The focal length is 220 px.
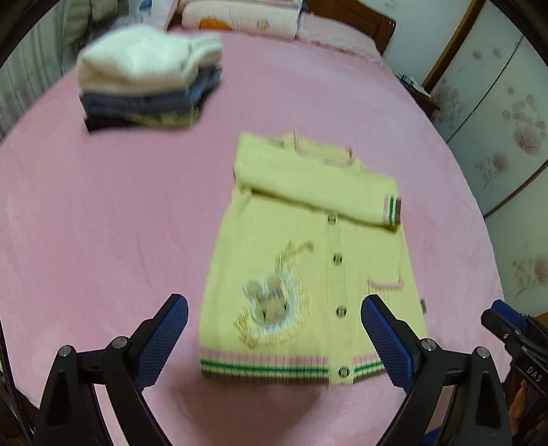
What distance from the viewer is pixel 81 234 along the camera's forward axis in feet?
0.718

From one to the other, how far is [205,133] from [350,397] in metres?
0.456

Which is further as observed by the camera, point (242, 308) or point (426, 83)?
point (426, 83)

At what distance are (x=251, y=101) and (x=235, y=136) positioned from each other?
0.482 ft

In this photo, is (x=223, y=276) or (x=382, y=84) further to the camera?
(x=382, y=84)

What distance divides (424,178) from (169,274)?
0.592 metres

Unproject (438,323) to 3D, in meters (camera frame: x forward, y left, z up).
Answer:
(0.267, -0.275, -0.161)

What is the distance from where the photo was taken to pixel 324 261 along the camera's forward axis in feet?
0.900

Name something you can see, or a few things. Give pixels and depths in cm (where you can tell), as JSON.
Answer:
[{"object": "pink bed", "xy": [92, 225], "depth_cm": 23.0}, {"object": "wardrobe", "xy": [507, 134]}, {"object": "yellow knitted cardigan", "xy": [302, 251], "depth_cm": 27.4}]

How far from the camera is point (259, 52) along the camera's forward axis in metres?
0.679

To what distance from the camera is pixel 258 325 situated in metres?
0.215

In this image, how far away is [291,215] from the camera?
0.302 metres

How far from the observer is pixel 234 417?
0.157m

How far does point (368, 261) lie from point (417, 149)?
1.624ft

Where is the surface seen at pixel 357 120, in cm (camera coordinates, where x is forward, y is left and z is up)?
(52.9, -22.5, 27.9)

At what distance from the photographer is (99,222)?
0.235 metres

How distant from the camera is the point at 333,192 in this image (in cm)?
35.2

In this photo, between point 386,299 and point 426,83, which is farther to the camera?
point 426,83
